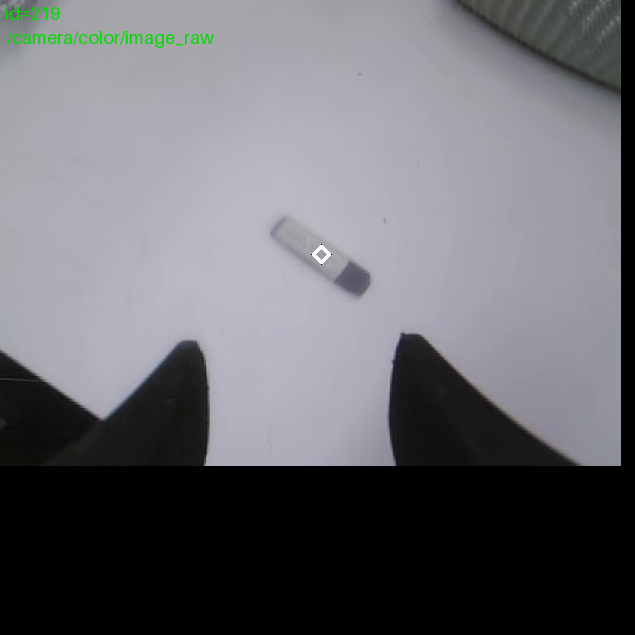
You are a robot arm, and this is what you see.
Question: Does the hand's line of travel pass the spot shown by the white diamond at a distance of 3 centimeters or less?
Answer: No

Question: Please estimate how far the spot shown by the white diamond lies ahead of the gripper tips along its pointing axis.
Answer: ~20.4 centimeters

